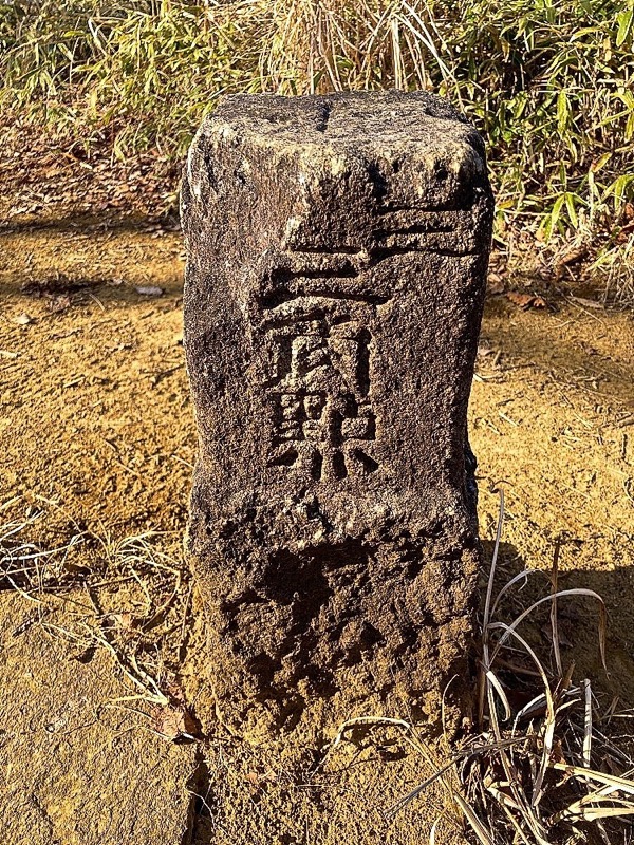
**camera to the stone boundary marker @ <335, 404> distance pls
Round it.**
69 cm

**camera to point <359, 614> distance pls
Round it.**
75 cm

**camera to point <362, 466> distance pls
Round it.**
70 cm

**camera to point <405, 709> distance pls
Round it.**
78 cm

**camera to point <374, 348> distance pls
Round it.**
67 cm

